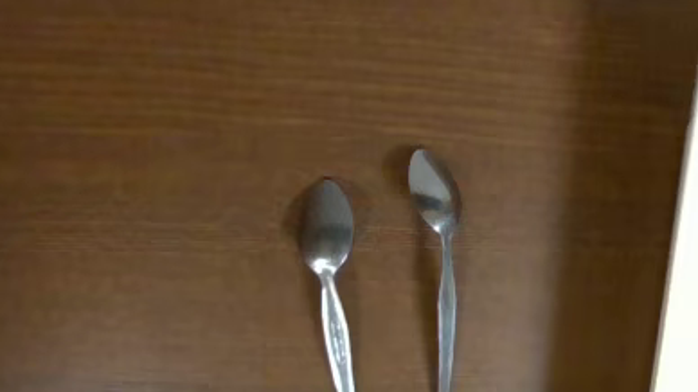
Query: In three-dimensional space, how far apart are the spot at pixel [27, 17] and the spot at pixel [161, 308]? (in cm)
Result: about 15.1cm
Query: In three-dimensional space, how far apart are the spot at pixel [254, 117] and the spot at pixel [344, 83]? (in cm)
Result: about 4.6cm
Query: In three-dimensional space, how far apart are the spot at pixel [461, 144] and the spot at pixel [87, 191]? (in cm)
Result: about 18.5cm
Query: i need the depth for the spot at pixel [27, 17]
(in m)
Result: about 0.283m
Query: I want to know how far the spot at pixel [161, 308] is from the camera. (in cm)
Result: about 29.9cm
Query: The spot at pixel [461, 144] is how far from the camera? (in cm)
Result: about 28.9cm
